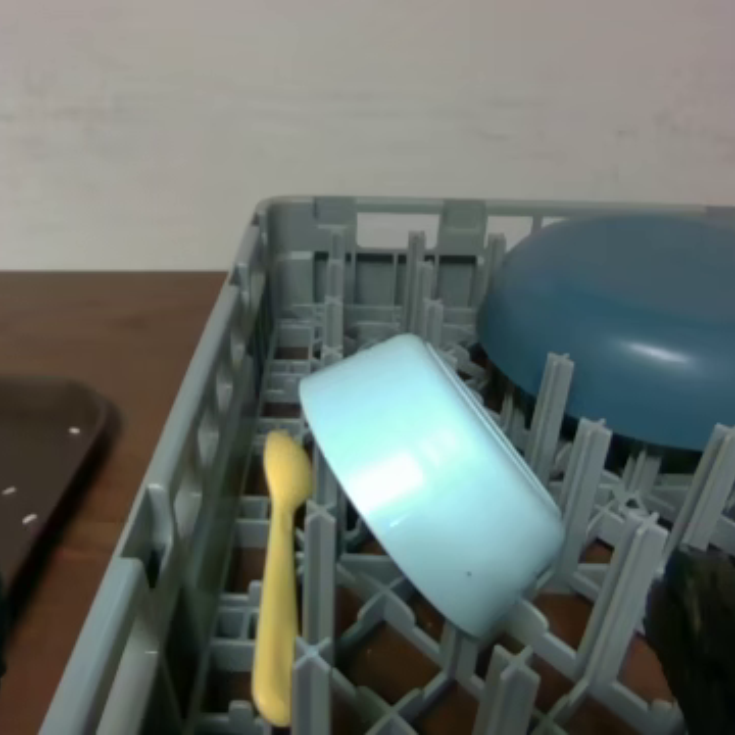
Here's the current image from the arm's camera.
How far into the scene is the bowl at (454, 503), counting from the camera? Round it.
21 centimetres.
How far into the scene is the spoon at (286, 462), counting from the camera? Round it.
33 centimetres.
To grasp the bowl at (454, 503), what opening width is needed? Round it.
5 centimetres.
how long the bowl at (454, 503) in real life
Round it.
10 centimetres.
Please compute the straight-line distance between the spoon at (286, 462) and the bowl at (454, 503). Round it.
13 centimetres.
